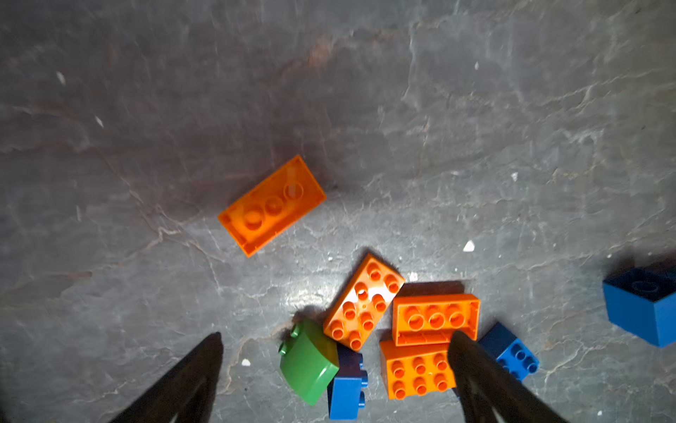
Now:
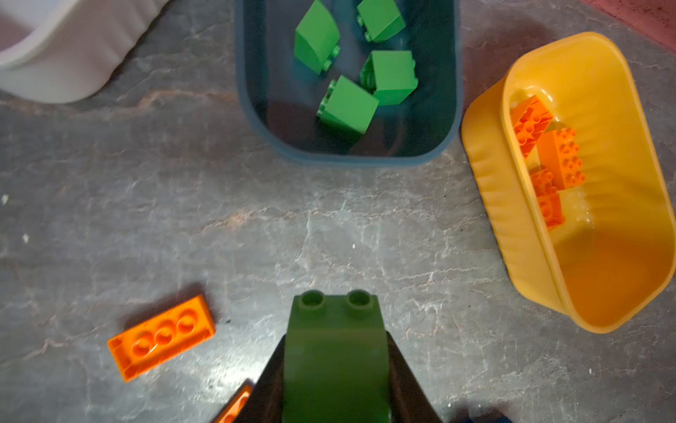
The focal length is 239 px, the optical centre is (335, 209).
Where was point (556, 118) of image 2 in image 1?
out of view
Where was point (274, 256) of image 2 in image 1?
[374, 97]
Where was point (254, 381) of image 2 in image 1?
[375, 248]
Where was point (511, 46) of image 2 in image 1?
out of view
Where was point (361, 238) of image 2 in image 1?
[486, 52]
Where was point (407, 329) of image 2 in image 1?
[554, 169]
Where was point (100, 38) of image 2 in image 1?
out of view
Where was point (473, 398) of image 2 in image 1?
[641, 245]
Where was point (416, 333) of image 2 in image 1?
[566, 173]
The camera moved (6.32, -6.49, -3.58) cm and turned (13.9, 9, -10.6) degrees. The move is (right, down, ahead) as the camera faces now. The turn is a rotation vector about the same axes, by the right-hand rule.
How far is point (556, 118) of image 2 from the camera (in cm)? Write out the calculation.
Same point in image 1: out of view, so can't triangulate
Depth ≈ 28.5 cm
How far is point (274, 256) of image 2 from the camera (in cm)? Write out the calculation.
Same point in image 1: (374, 97)
Lens distortion: small, but non-square pixels can throw off triangulation
Depth ≈ 21.1 cm
